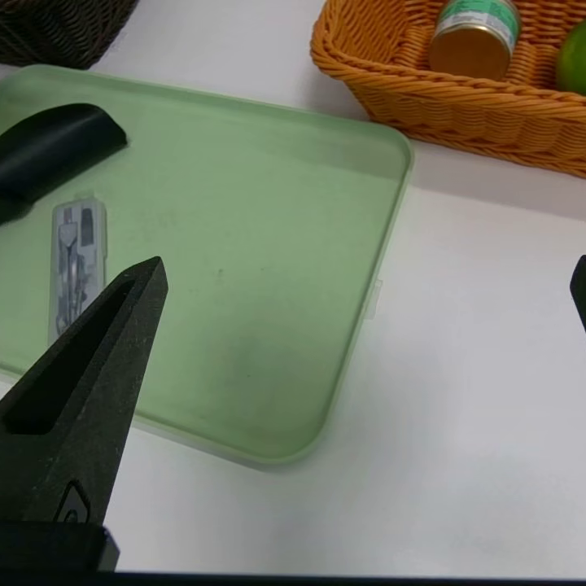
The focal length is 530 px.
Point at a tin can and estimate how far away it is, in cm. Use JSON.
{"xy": [464, 27], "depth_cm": 38.6}
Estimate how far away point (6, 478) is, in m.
0.068
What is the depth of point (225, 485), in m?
0.306
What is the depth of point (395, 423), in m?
0.317
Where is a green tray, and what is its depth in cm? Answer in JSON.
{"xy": [250, 190], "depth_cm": 41.2}
